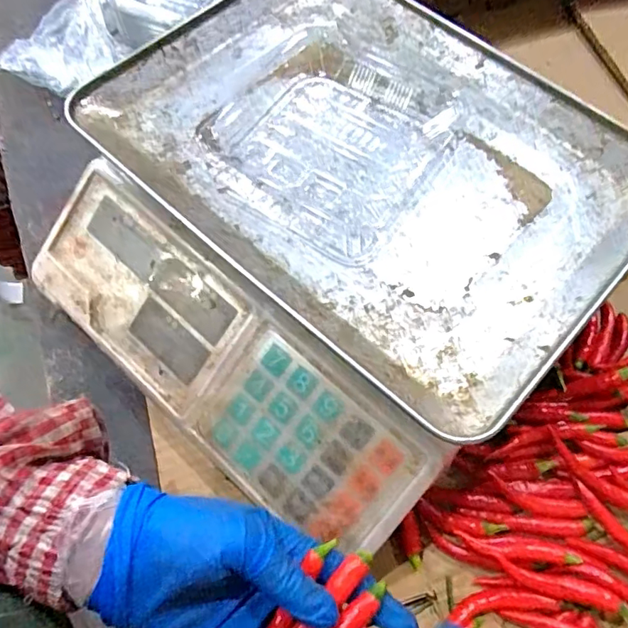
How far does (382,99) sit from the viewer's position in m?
0.36

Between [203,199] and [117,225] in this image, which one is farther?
[117,225]

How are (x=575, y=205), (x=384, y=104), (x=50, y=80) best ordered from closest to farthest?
1. (x=575, y=205)
2. (x=384, y=104)
3. (x=50, y=80)

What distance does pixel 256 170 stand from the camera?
1.092 ft

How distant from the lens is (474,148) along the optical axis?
33.6 centimetres

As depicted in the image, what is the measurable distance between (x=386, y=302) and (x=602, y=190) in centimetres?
15.8

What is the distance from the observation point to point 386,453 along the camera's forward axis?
283mm

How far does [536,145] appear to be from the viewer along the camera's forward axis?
0.34 metres

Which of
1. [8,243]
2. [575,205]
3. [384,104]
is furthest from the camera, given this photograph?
[8,243]

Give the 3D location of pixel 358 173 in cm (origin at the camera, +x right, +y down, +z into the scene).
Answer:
(2.9, -8.7, 32.9)

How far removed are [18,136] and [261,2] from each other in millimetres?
268

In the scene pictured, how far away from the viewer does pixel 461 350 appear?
10.72 inches

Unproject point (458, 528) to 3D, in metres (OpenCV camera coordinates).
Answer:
(0.092, 0.137, 0.317)

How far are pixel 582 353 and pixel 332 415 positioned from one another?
7.77 inches

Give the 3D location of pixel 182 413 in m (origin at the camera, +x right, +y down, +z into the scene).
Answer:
(-0.085, 0.066, 0.341)

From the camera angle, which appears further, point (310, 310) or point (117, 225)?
point (117, 225)

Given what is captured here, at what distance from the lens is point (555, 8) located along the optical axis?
552mm

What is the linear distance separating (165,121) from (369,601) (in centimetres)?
31.1

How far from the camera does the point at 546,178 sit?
32.2cm

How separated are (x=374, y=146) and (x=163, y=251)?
154 millimetres

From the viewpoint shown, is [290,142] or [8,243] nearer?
[290,142]

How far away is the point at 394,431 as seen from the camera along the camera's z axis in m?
0.28

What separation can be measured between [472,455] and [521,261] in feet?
0.43
